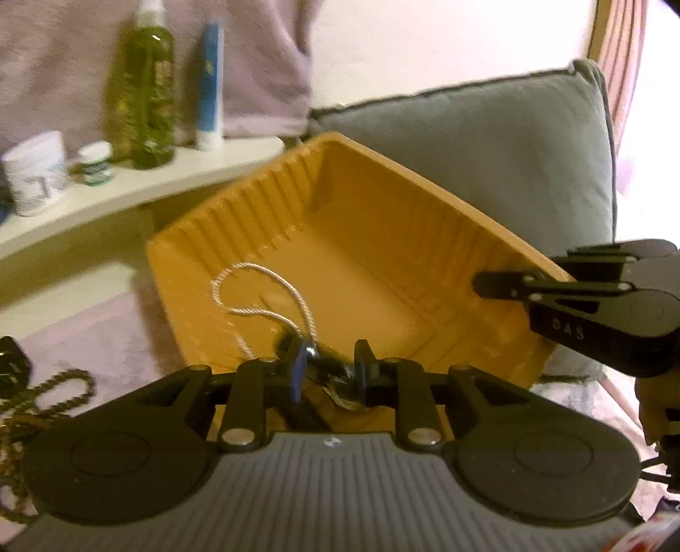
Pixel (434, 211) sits 0.222 m from the camera.
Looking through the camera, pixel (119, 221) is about 0.298 m away.
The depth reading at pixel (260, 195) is 0.274 m.
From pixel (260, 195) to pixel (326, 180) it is 0.069 m.
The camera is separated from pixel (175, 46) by 0.219 m.
